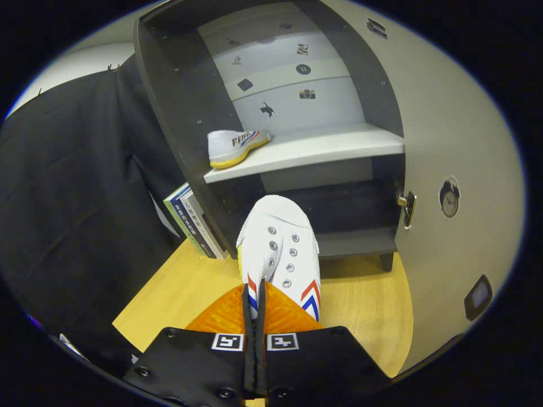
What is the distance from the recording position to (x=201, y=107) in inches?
12.43

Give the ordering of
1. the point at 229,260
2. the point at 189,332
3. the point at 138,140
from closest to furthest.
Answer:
the point at 189,332 → the point at 229,260 → the point at 138,140

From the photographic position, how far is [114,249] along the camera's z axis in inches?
25.36

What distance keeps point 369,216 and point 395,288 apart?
0.197 meters

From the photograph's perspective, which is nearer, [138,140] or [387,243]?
[387,243]

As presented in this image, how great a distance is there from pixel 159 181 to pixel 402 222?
1.029 meters

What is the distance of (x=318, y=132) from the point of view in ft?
1.255

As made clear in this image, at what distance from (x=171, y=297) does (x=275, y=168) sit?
0.508 metres

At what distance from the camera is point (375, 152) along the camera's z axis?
22.7cm

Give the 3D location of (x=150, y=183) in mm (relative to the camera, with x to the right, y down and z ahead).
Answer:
(-645, -132, 842)

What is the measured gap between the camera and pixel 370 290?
0.319m

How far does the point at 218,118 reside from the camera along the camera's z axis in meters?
0.372

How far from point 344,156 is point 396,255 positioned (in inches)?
13.16

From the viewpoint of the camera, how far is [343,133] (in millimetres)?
327

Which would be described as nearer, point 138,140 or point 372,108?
point 372,108

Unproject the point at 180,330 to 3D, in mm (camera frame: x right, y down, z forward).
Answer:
(-42, 69, 59)

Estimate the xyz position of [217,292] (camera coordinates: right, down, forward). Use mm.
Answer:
(-138, 268, 419)

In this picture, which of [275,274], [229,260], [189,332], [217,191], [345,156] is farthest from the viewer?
[229,260]

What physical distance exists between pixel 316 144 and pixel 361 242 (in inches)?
8.50

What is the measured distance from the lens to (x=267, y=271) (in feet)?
0.451

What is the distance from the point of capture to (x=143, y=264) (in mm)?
770

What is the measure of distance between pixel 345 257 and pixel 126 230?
0.963m

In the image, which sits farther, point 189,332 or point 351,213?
point 351,213
